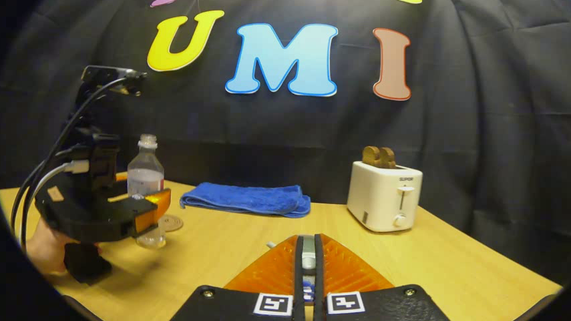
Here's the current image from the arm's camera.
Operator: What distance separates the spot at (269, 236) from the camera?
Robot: 43 cm
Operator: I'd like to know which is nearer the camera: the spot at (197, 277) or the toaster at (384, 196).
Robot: the spot at (197, 277)
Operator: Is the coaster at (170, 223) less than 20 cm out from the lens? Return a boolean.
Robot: false
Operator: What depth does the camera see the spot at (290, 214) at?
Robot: 56 cm
